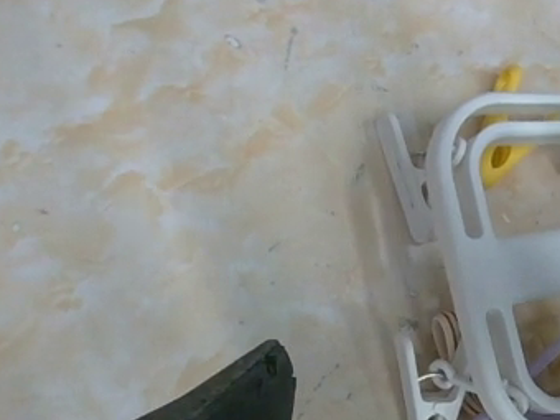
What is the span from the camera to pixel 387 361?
27.5 cm

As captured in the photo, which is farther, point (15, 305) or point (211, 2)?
point (211, 2)

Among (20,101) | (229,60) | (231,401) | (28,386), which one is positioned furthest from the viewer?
(229,60)

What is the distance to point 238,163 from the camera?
279 millimetres

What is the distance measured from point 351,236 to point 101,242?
0.09m

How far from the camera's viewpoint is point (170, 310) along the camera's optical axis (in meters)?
0.26

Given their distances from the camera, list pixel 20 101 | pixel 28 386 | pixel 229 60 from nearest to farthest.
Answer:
pixel 28 386 → pixel 20 101 → pixel 229 60

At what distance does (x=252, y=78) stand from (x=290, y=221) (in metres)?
0.06

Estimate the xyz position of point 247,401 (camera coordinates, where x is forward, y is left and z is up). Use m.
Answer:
(0.119, 0.005, -0.031)

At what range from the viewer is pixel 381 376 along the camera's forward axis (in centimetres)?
27.3

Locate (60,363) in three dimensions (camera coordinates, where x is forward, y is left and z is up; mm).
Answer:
(250, 69, -50)

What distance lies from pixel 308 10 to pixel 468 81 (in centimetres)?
7.5

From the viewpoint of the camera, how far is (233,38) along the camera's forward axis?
0.953ft

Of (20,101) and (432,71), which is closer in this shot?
(20,101)

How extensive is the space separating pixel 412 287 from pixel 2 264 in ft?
0.47

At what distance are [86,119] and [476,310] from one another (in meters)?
0.15

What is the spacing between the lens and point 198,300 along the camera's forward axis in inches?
10.41

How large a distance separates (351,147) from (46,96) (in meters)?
0.11

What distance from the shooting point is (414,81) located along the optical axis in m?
0.31

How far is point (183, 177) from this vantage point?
0.897 feet

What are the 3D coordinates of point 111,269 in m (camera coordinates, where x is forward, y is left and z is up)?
(0.260, 0.055, -0.021)

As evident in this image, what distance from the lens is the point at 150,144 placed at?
27.4cm

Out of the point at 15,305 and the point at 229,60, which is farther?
the point at 229,60
